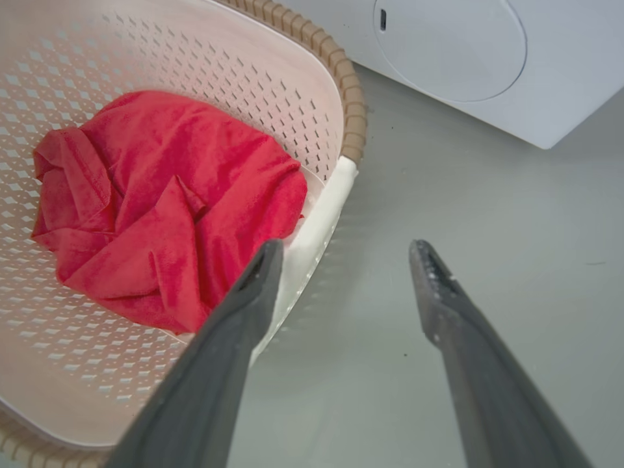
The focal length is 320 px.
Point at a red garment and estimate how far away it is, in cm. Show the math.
Pixel: (173, 187)
Opposite edges: (104, 306), (207, 104)
Size in the image = sqrt((207 - 104)^2 + (306 - 104)^2) = 227 px
Physical size: about 20.6 cm
Distance = focal length * physical size / size in the image = 320 * 20.6 / 227 = 29.0 cm
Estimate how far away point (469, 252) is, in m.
0.323
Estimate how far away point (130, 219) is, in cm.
27.7
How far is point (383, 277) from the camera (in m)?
0.320
